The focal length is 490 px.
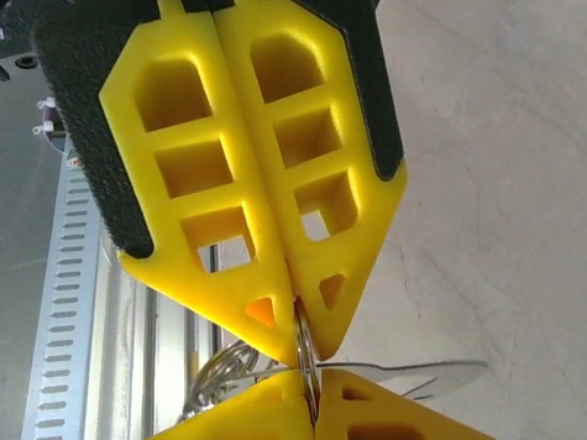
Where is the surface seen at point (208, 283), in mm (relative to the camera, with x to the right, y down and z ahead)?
(-14, 10, 79)

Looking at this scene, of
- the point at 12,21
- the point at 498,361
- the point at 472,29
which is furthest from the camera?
the point at 472,29

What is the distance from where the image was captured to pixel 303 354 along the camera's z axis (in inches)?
3.33

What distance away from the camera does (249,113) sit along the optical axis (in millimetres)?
75

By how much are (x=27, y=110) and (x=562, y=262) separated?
19.69 inches

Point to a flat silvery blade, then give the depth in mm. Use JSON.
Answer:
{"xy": [412, 371], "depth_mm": 359}

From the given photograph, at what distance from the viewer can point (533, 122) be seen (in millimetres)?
470

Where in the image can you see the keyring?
[307, 352]

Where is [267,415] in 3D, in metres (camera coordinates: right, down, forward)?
(-0.004, 0.030, 0.074)

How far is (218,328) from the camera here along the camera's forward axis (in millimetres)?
372

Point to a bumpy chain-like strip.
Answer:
(220, 383)

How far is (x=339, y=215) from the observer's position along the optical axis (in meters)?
0.088

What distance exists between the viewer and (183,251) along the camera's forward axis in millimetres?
76

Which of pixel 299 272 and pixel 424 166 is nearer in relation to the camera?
pixel 299 272

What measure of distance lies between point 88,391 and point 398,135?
34.2cm

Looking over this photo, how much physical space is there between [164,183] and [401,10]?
53.7cm

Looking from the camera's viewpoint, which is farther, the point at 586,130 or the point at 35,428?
the point at 586,130

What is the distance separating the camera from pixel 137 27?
70 millimetres

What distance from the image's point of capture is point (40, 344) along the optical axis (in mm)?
363

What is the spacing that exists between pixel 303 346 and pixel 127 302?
0.324m
